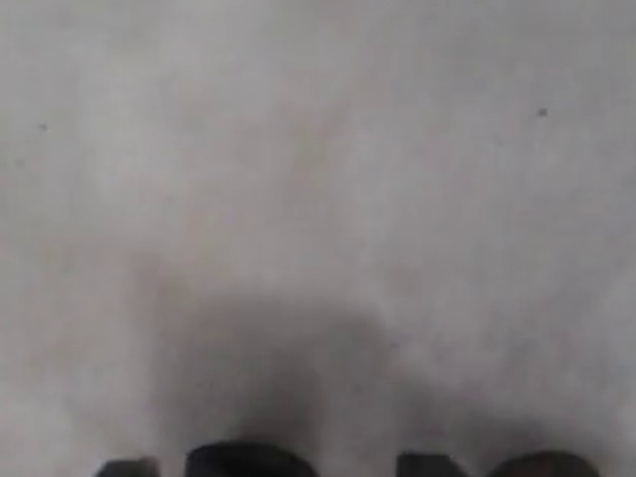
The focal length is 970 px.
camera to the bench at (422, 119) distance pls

139 mm

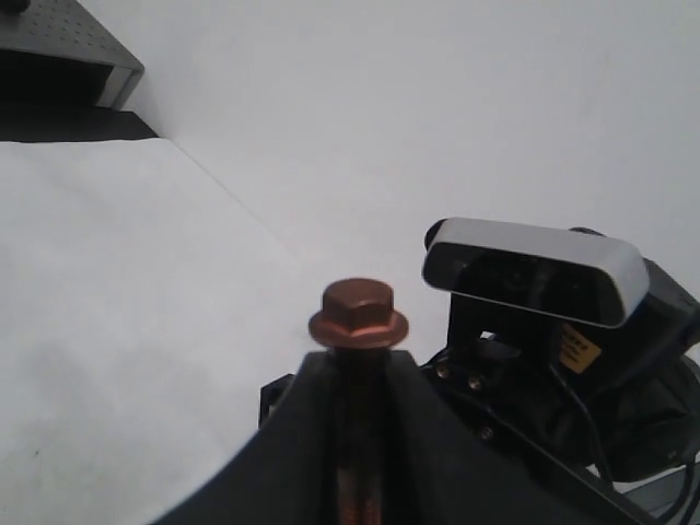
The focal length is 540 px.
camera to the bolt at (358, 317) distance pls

102 mm

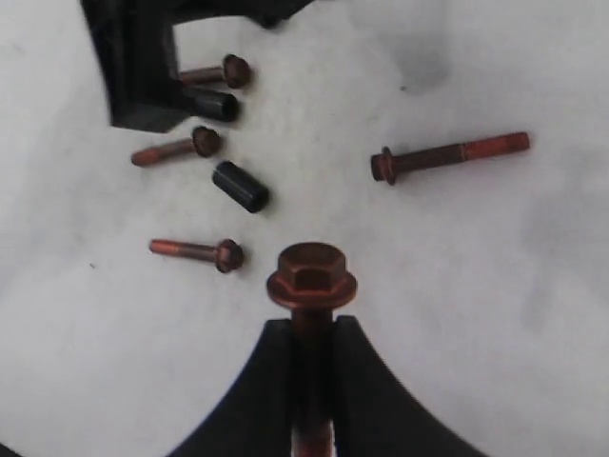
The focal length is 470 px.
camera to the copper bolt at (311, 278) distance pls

95 mm

